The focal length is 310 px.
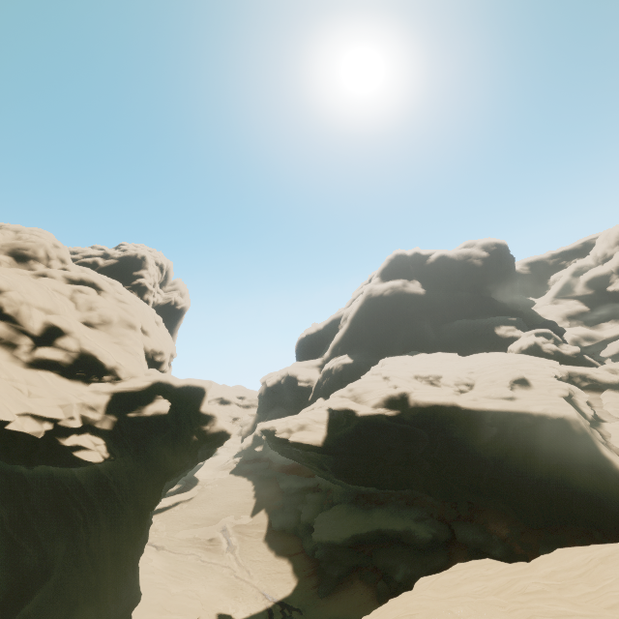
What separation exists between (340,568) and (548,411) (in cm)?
2623

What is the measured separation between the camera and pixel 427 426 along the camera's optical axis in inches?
1208

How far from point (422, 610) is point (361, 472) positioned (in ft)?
91.6

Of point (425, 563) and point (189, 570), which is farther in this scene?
point (189, 570)

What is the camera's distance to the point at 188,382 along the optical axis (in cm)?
2588

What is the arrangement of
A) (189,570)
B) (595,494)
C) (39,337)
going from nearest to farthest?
(595,494)
(39,337)
(189,570)

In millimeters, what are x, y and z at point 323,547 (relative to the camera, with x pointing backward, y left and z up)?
(-36188, -1640, -27876)

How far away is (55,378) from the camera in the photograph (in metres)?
22.7

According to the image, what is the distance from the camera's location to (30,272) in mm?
33094

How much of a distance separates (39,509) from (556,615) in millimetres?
24890

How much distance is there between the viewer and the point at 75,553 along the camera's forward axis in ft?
61.2

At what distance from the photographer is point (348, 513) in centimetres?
3750

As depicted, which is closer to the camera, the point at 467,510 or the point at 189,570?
the point at 467,510

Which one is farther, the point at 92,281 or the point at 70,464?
the point at 92,281

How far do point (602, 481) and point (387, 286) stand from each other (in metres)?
52.5

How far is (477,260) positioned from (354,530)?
65.9m

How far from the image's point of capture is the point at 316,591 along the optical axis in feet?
107

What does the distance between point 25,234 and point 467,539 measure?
189 feet

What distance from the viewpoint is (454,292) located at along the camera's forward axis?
72.6 metres

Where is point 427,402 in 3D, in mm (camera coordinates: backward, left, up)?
(-31234, -11957, -9419)

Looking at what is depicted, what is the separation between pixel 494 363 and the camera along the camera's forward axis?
38188 millimetres

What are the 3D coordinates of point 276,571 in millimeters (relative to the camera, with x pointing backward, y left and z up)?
(-36594, 3945, -30933)

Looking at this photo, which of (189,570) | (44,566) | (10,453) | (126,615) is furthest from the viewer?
(189,570)
